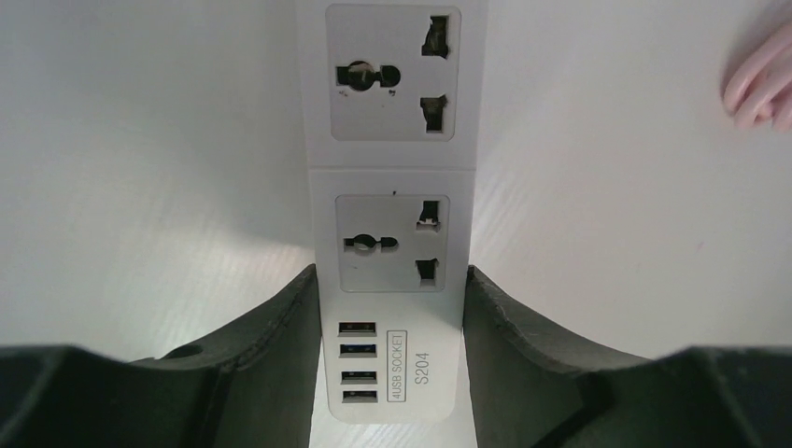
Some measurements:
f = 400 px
Q: To reach the white power strip, which is stationary, would the pink charger move closer to the camera or farther from the camera?
1. closer
2. farther
A: 1. closer
Q: In terms of the image's left and right, which way does the white power strip go to reach the pink charger?
1. left
2. right
A: 2. right
